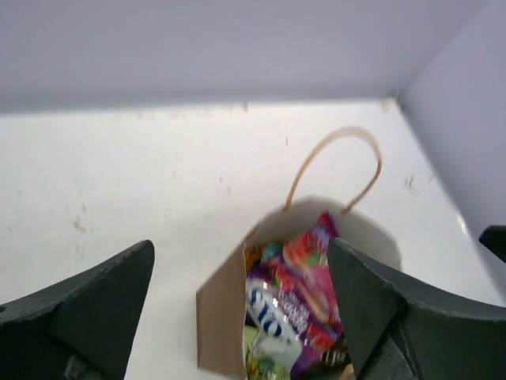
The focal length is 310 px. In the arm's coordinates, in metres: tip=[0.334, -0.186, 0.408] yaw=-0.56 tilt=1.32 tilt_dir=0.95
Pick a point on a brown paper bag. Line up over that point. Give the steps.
Brown paper bag: at (222, 296)
Spot straight below the gripper: (191, 317)
Offset right in the image: about 0.025 m
Offset up in the image: about 0.010 m
Image right, in the arm's axes = (cos(yaw), sin(yaw)) = (cos(-0.56), sin(-0.56)) = (0.847, -0.531)
Image up, in the arm's axes = (-sin(yaw), cos(yaw)) = (0.531, 0.847)
Move = offset right * image right + offset up * image up = 0.025 * (0.847, -0.531) + 0.010 * (0.531, 0.847) = (0.026, -0.005) m
New position = tip + move = (0.334, -0.186) + (0.026, -0.005) = (0.360, -0.191) m
Distance to move = sqrt(0.026^2 + (-0.005)^2) = 0.026 m
Lined up to begin with (within 0.02 m)? 0.026 >= 0.02, so no
